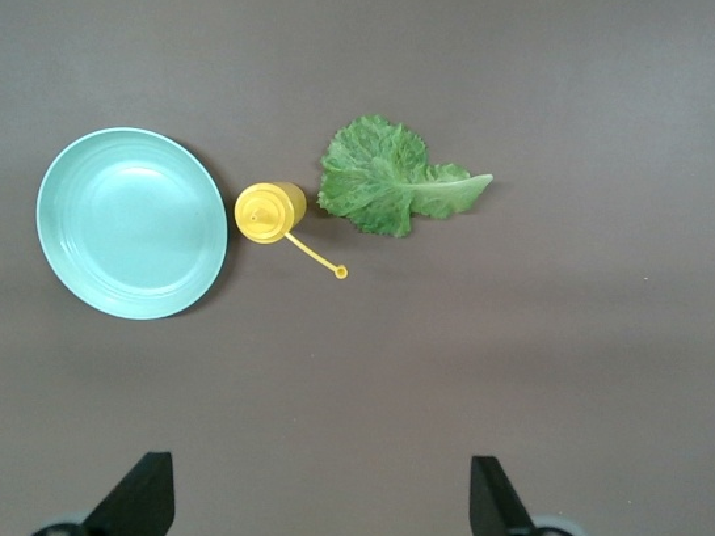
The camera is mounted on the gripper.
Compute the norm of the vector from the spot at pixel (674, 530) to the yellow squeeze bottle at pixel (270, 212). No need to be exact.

0.63 meters

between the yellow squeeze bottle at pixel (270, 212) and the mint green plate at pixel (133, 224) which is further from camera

the mint green plate

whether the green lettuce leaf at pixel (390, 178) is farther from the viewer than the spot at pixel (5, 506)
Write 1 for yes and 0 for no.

0

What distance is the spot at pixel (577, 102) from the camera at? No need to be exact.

0.52 meters

